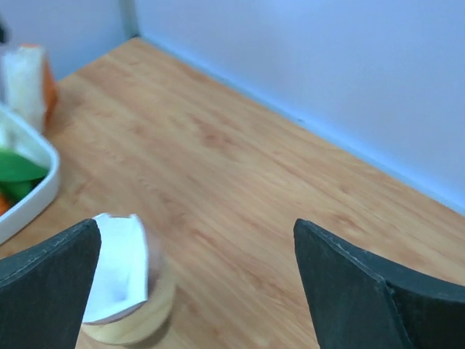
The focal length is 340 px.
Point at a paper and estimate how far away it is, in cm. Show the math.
Pixel: (119, 289)
Endpoints: (114, 319), (125, 217)
Apparent span = sqrt((125 - 114)**2 + (319 - 217)**2) = 103 px
Physical span ~ 10.0 cm
Depth = focal length * physical span / apparent span = 340 * 10.0 / 103 = 33.0 cm
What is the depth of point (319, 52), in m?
0.625
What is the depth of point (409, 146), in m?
0.613
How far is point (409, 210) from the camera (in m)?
0.604
